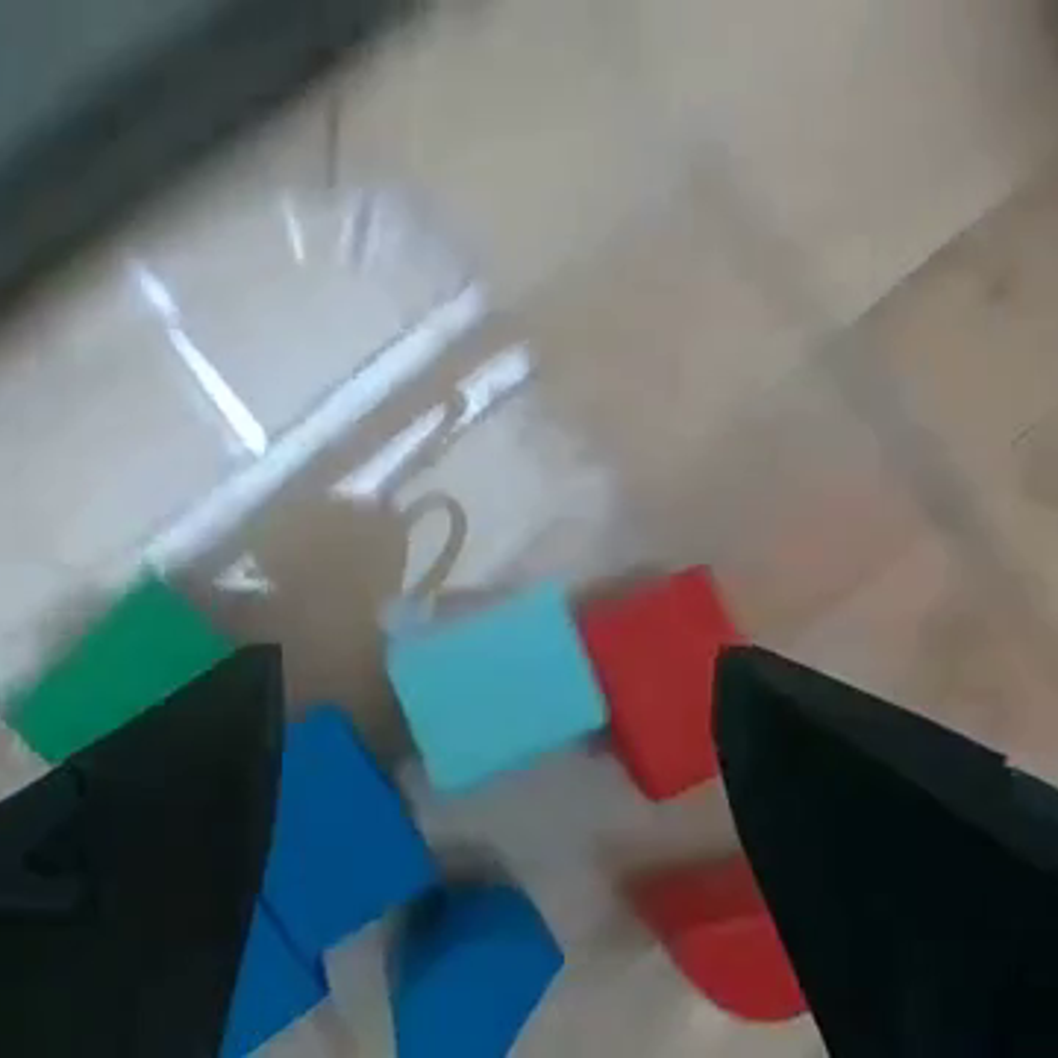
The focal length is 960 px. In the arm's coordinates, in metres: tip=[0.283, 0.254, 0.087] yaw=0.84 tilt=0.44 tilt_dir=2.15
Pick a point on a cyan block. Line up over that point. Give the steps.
Cyan block: at (495, 692)
Spot straight below the gripper: (415, 667)
Gap right in the picture ≈ 0.015 m
Gap up in the picture ≈ -0.005 m
Picture right, in the arm's axes = (cos(yaw), sin(yaw)) = (cos(0.84), sin(0.84)) = (0.667, 0.745)
Picture up, in the arm's axes = (-sin(yaw), cos(yaw)) = (-0.745, 0.667)
Move = gap right × picture right + gap up × picture up = 0.015 × (0.667, 0.745) + (-0.005) × (-0.745, 0.667) = (0.014, 0.008) m
Goal = tip + move = (0.283, 0.254) + (0.014, 0.008) = (0.297, 0.262) m
Length of the move = √(0.014² + 0.008²) = 0.016 m
Lined up already (within 0.02 m)? 0.016 < 0.02, so yes
